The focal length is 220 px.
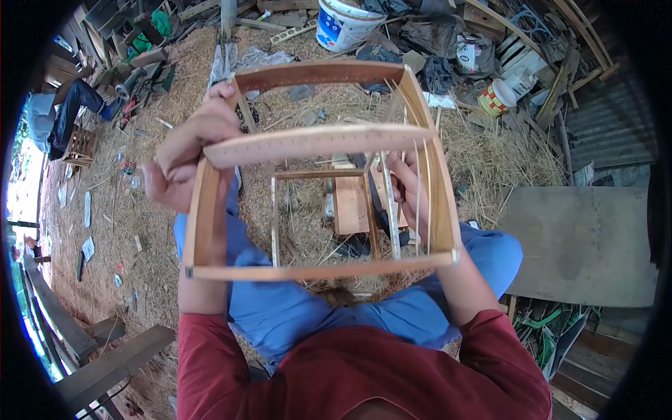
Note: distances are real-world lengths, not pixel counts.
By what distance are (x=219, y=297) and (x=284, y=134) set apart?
273mm

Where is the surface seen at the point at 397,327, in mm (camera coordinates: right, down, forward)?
(136, 257, 420)

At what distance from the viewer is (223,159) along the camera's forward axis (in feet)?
0.53

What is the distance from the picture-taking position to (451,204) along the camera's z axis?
152 mm

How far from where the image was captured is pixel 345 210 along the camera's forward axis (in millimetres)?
589

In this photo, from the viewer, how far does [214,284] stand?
27.6 cm

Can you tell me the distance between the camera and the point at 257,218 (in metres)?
0.79

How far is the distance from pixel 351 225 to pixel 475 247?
0.34 meters

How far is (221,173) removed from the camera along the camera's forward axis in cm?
18.9

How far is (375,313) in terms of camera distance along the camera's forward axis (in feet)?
1.51

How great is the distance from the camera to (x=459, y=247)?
0.14 meters

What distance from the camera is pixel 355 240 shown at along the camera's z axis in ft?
2.57

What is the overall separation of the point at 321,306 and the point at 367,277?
40.7cm

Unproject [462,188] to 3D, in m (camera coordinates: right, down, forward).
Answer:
(0.585, -0.116, 0.881)

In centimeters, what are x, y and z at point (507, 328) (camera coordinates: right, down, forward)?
(26.8, 18.2, 22.1)
